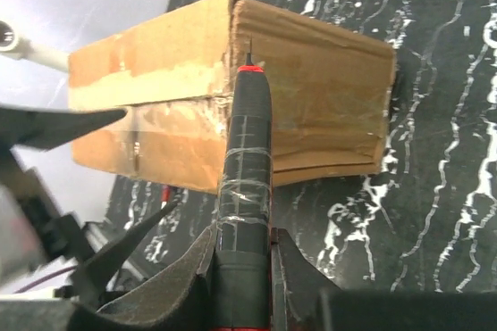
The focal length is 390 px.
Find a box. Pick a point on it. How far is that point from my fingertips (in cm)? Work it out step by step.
Where the fingertips would meet: at (246, 236), depth ≈ 14.9 cm
Box: at (159, 70), depth ≈ 30.0 cm
Ahead = object depth - fingertip depth = 30.0 - 14.9 = 15.1 cm
Right of the fingertips ≈ -7.6 cm
Down from the fingertips ≈ -11.1 cm
Distance = sqrt(ahead^2 + right^2 + down^2) = sqrt(15.1^2 + (-7.6)^2 + (-11.1)^2) = 20.2 cm
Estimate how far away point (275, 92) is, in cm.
27.4
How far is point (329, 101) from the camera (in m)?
0.32
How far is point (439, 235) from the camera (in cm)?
34.7
